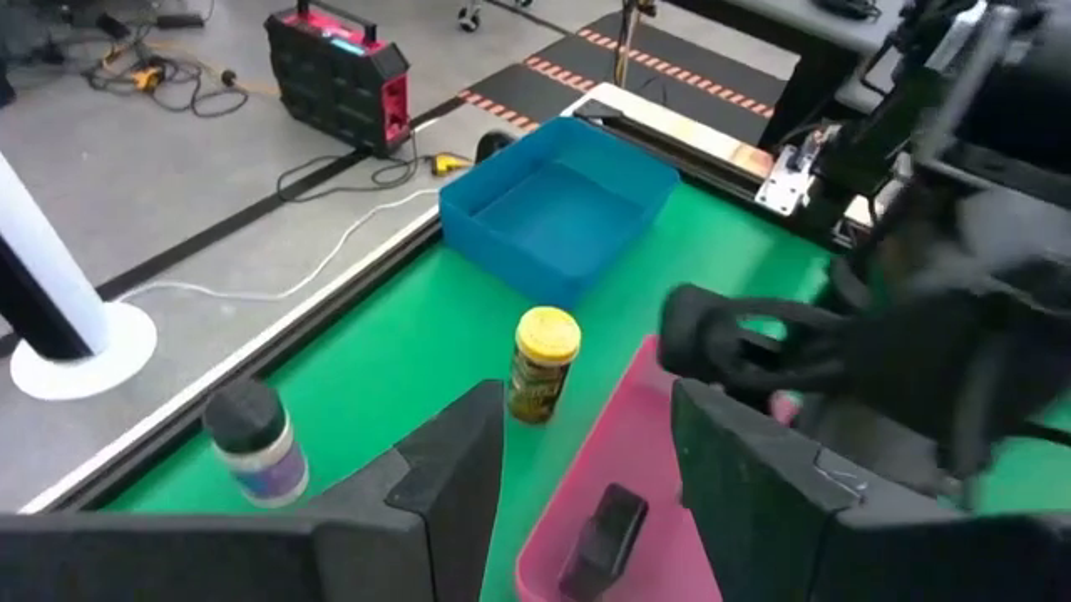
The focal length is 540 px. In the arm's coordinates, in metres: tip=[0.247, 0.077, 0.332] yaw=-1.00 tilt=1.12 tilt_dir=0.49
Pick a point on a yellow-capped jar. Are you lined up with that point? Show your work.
Yellow-capped jar: at (548, 328)
Spot straight below the gripper: below the image
Offset right in the image ≈ 0.033 m
Offset up in the image ≈ 0.216 m
Image right, in the arm's axes = (cos(yaw), sin(yaw)) = (cos(-1.00), sin(-1.00)) = (0.540, -0.841)
Image up, in the arm's axes = (-sin(yaw), cos(yaw)) = (0.841, 0.540)
Move = offset right × image right + offset up × image up = 0.033 × (0.540, -0.841) + 0.216 × (0.841, 0.540) = (0.199, 0.089) m
Goal = tip + move = (0.247, 0.077) + (0.199, 0.089) = (0.446, 0.166) m
Length of the move = √(0.199² + 0.089²) = 0.218 m
Lined up (within 0.02 m)? 0.218 ≥ 0.02, so no
